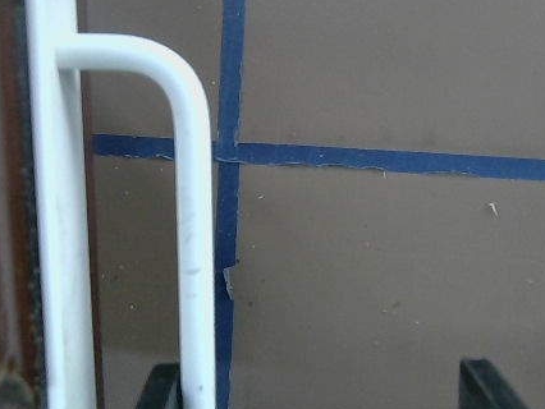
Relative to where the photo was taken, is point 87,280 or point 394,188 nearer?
point 87,280

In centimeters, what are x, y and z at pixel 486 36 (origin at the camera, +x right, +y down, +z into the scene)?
(9.3, -7.3, 25.5)

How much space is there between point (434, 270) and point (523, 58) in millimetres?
103

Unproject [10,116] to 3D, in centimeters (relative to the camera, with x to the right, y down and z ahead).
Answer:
(-5.6, -1.9, 12.7)

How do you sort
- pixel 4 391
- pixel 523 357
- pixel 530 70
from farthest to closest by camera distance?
pixel 523 357 → pixel 530 70 → pixel 4 391

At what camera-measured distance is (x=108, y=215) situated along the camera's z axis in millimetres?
278

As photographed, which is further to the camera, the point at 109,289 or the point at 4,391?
the point at 109,289

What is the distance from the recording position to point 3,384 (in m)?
0.134

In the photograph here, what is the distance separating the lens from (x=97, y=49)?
13.2 cm

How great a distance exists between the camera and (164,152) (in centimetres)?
27.2

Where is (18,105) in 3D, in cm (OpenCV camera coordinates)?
(-5.5, -2.2, 12.9)

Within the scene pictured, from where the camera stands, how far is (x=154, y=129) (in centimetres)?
27.0

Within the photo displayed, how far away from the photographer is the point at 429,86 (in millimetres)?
260

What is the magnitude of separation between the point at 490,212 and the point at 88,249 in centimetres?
18.5

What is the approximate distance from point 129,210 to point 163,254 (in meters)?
0.026

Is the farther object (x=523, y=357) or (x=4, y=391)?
(x=523, y=357)

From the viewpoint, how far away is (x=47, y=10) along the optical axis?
130mm

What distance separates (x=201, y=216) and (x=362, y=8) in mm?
158

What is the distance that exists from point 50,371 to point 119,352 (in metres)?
0.155

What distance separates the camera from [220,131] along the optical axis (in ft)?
0.881

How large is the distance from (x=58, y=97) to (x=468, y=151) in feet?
0.620

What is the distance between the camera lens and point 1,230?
128mm

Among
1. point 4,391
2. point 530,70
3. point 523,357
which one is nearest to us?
point 4,391
